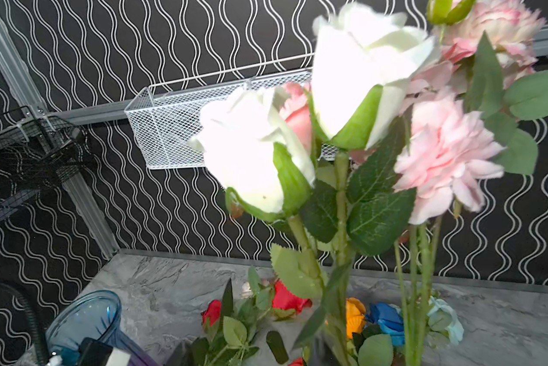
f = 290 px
Which half of the photo, left or right, would you crop off to keep the pink bloom near (443, 162)?
left
Which way should the pink bloom near (443, 162) slide to get closer to the centre of the photo, left or right?
left
